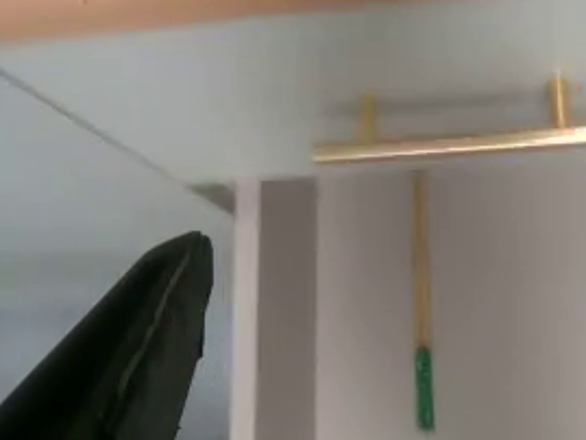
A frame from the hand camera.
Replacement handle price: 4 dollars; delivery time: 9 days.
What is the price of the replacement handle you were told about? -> 4 dollars
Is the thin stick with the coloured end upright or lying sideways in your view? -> Upright in the view
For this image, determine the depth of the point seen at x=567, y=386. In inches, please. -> Roughly 21.8 inches from the viewpoint.
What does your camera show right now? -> A dark gripper finger is near a pale surface with a gold bar handle, and a thin gold stick with a green end is visible close to the handle.
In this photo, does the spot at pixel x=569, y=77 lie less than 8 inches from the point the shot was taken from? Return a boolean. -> false
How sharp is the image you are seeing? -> It is rather blurry, with soft edges and little fine detail.
